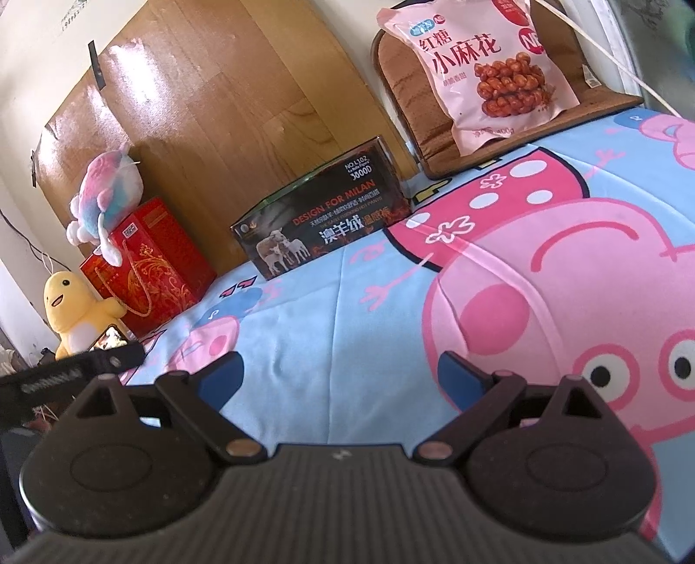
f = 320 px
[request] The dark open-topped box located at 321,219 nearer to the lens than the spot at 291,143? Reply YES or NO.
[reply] YES
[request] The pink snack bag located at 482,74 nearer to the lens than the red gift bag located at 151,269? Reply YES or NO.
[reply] YES
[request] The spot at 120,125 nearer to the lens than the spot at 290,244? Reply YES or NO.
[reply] NO
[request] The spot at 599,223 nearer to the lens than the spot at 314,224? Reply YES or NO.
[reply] YES
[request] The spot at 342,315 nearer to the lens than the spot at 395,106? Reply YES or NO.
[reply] YES
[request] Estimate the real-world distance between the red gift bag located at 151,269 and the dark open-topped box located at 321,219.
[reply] approximately 13.0 in
